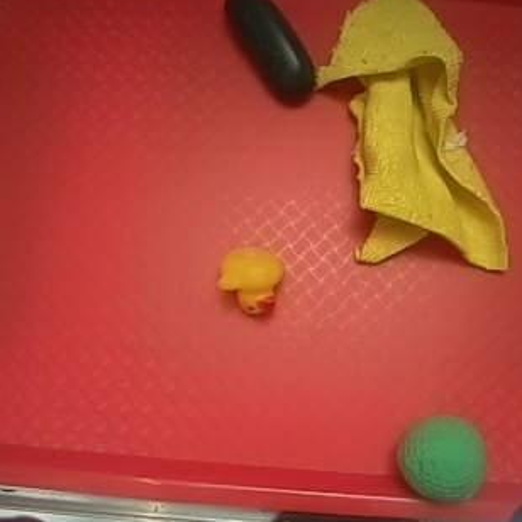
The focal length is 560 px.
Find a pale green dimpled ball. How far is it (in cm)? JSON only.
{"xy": [444, 458], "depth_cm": 25.8}
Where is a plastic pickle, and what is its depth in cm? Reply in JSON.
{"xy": [268, 41], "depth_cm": 29.2}
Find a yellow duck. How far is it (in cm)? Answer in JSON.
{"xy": [251, 278], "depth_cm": 28.1}
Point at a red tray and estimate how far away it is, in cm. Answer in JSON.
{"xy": [94, 455], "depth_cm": 28.9}
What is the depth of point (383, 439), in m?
0.286
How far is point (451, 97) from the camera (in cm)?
28.4
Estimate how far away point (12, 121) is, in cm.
30.9
